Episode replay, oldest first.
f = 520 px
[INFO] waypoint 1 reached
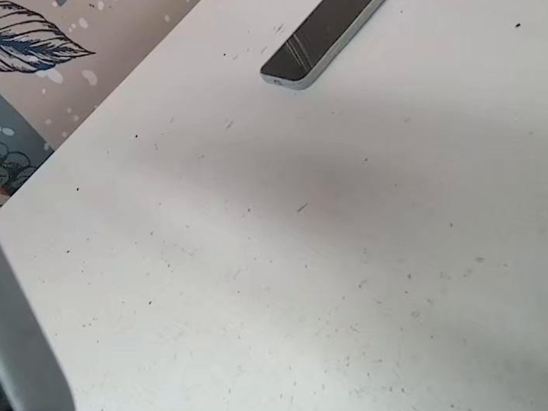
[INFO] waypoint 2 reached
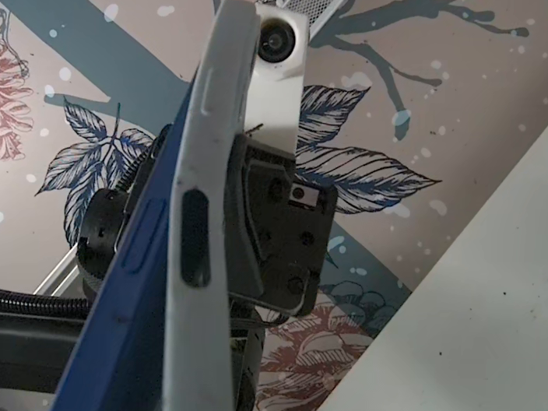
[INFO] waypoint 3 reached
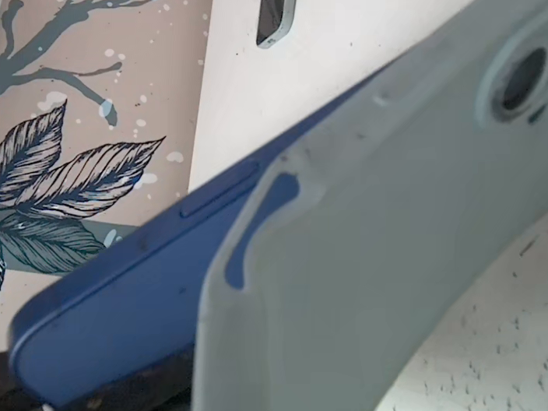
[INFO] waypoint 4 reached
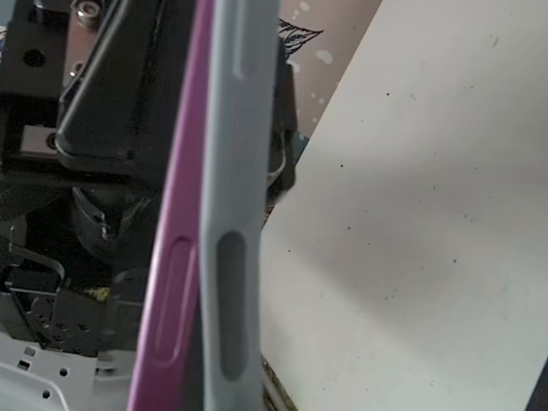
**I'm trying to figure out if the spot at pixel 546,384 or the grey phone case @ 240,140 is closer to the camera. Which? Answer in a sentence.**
Comparing the spot at pixel 546,384 with the grey phone case @ 240,140, the nearer to the camera is the grey phone case @ 240,140.

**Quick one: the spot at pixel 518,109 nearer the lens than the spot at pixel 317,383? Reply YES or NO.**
YES

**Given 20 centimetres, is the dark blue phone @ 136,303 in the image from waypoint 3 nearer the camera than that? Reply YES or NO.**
YES

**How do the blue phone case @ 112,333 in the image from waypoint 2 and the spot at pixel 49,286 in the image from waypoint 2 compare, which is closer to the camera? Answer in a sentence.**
From the camera's viewpoint, the closer of the blue phone case @ 112,333 in the image from waypoint 2 and the spot at pixel 49,286 in the image from waypoint 2 is the blue phone case @ 112,333 in the image from waypoint 2.

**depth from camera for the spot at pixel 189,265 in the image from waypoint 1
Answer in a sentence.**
The camera sees the spot at pixel 189,265 in the image from waypoint 1 at a depth of 43.5 centimetres.

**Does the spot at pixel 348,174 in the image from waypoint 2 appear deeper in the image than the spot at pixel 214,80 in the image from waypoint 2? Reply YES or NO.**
YES

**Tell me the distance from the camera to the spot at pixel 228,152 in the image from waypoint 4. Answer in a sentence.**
The image puts the spot at pixel 228,152 in the image from waypoint 4 at a depth of 7.0 centimetres.

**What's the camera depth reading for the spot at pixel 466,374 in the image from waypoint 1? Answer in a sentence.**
The spot at pixel 466,374 in the image from waypoint 1 is at a depth of 29.0 centimetres.

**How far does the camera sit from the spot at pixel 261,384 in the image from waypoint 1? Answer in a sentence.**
The spot at pixel 261,384 in the image from waypoint 1 lies at roughly 34.0 centimetres from the camera.

